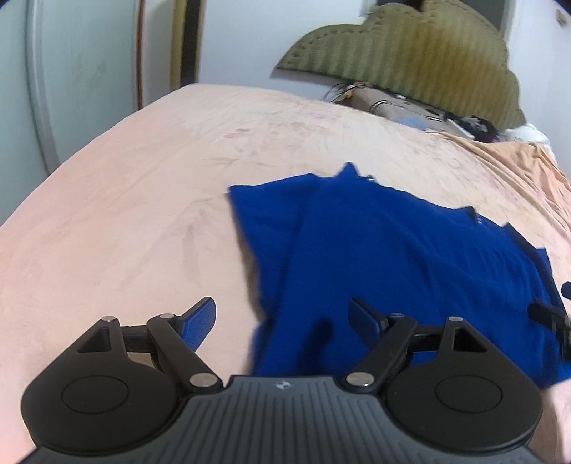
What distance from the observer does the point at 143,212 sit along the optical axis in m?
0.24

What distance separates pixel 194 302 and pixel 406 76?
163.6 cm

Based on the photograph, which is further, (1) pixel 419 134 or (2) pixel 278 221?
(1) pixel 419 134

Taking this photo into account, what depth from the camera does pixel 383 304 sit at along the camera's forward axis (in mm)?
189

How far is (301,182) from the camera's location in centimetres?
30.0

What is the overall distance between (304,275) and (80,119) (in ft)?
3.33

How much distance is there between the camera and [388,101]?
103.9cm

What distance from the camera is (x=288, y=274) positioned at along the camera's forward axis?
0.646 feet

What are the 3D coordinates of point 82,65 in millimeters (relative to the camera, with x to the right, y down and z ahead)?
(-703, -607, 607)

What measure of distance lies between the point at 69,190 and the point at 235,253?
0.22 m

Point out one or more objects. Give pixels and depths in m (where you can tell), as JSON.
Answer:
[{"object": "pale wardrobe door", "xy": [71, 71]}, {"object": "olive padded headboard", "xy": [410, 61], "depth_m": 1.159}, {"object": "pink bedsheet", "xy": [125, 214], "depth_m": 0.228}, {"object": "royal blue garment", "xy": [410, 264], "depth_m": 0.228}]

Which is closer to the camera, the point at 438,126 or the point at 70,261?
the point at 70,261

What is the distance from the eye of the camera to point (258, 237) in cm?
22.9

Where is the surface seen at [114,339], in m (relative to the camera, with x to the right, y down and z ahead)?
(-0.056, 0.035, 0.073)

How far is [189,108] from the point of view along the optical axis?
0.46m

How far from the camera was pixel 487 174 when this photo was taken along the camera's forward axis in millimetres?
546

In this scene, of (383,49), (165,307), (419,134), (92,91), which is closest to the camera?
(165,307)

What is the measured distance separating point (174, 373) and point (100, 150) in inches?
14.34
